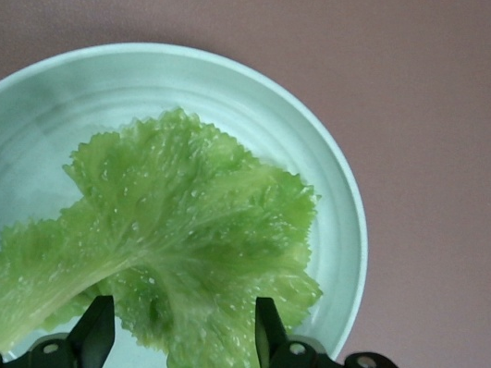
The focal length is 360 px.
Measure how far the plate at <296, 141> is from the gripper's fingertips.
It's 98 mm.

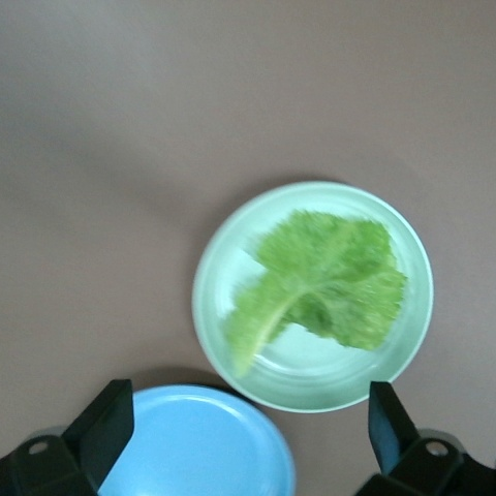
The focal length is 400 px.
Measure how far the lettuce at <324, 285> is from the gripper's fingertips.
It's 182 mm.

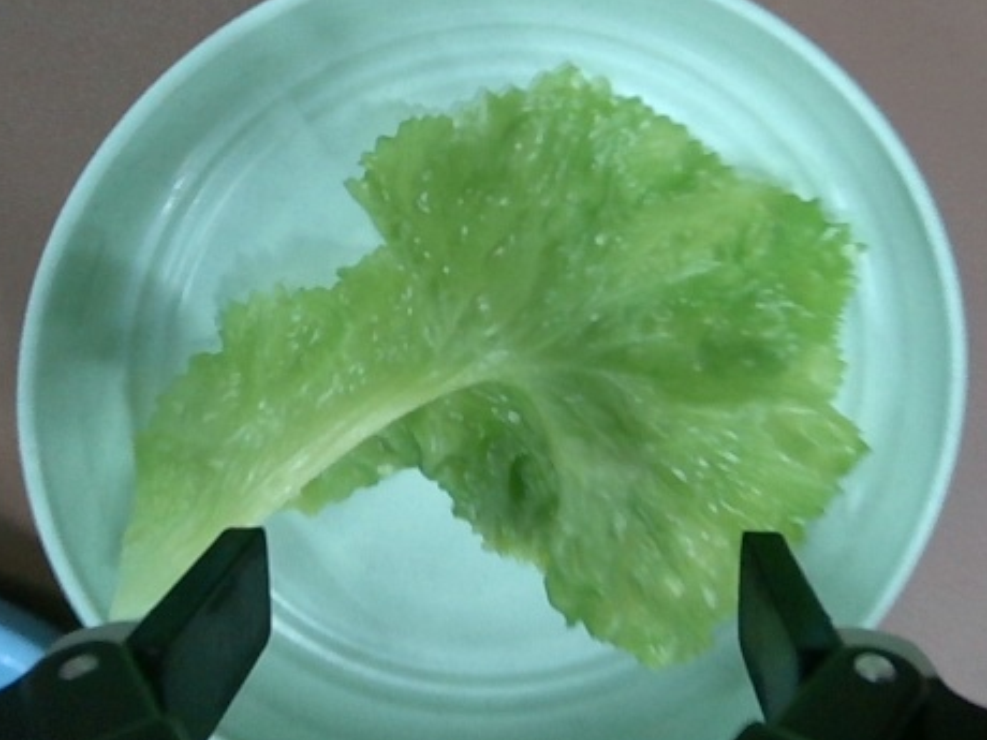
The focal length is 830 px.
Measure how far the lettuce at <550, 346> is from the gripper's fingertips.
It's 48 mm.

